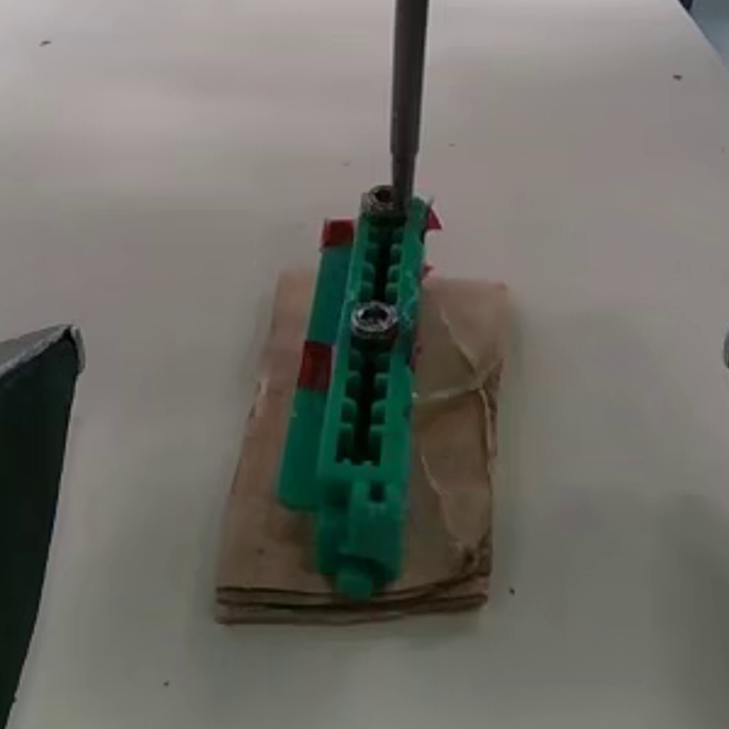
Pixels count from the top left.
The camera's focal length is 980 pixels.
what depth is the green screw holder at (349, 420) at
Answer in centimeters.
9.6 centimeters
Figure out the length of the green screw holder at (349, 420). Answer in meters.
0.044 meters
